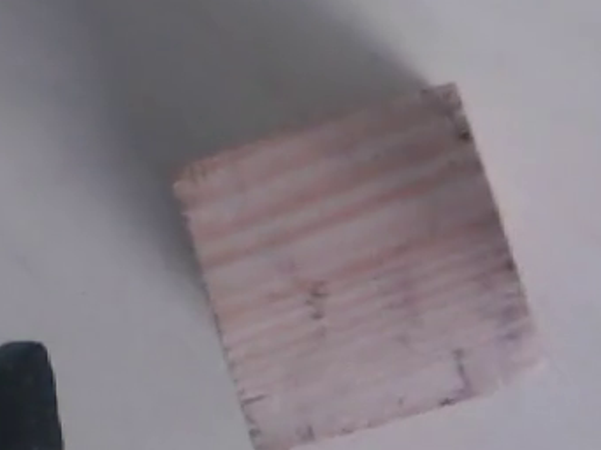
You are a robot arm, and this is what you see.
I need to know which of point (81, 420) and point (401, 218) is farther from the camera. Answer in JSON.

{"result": "point (81, 420)"}

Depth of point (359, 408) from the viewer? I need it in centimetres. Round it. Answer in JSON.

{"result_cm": 14}

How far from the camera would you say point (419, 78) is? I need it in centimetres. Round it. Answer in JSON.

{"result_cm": 19}

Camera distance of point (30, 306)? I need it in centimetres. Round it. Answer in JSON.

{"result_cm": 20}

